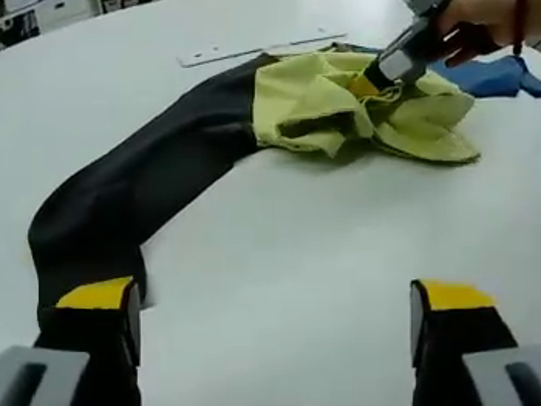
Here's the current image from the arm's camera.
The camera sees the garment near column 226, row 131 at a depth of 30.5 cm.
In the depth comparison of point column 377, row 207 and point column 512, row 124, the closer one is point column 377, row 207.
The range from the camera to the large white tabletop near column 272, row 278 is 20.5 cm.
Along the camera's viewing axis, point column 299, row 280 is 20.3 cm out.
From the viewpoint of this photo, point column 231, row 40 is 50.7 cm away.
